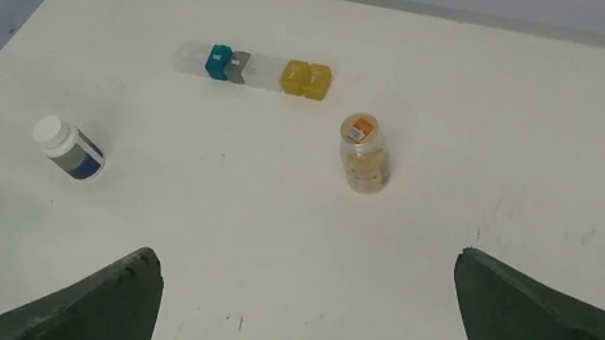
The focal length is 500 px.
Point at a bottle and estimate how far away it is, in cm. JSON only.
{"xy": [63, 143], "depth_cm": 60.5}
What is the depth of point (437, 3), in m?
0.691
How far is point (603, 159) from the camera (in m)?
0.533
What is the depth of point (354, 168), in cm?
52.4
